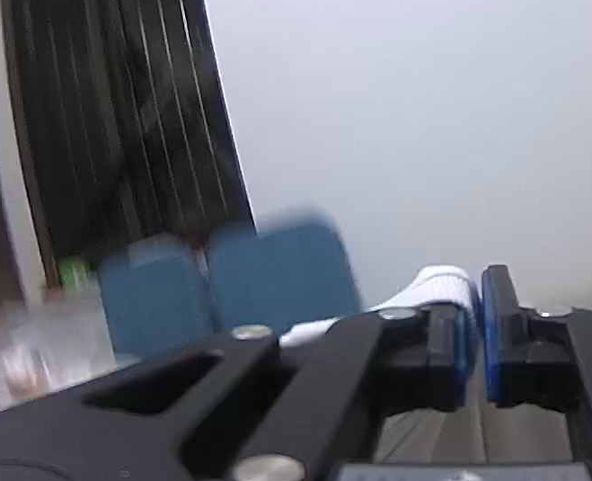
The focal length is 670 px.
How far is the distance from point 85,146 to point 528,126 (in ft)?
4.55

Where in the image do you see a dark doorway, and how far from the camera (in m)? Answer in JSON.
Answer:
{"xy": [123, 69], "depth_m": 1.966}

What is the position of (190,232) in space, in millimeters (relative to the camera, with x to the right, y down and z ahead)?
(-303, -17, 1903)

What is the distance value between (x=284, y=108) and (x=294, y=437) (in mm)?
1606

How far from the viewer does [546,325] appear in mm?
96

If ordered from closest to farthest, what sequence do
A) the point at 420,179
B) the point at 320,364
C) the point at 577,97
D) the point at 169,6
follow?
the point at 320,364 → the point at 577,97 → the point at 420,179 → the point at 169,6

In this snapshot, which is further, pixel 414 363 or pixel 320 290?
pixel 320 290

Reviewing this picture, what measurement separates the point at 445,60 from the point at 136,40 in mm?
983

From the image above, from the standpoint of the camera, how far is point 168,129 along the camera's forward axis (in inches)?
74.61

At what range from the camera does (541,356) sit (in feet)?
0.29

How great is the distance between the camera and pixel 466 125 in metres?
1.43

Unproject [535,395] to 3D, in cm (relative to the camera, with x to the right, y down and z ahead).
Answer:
(3.3, 2.3, 9.0)

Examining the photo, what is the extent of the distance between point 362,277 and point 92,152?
1.00 meters

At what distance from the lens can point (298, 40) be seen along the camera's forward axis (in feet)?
5.23

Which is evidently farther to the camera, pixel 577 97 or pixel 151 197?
pixel 151 197

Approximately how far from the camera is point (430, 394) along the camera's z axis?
0.10 meters

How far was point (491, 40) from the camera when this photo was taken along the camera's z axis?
1385 mm

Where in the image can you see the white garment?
[442, 287]

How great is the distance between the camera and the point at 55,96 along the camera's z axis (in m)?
2.13
